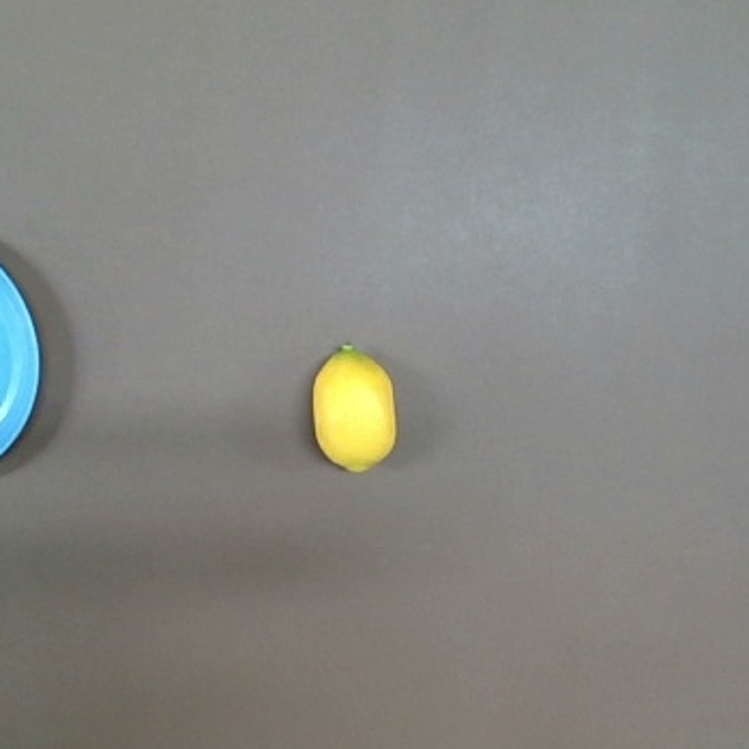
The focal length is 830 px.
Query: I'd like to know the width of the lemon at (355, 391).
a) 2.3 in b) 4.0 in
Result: a)
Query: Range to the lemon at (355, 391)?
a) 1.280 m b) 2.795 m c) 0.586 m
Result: c)
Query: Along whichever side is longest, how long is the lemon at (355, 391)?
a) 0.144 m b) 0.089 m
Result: b)
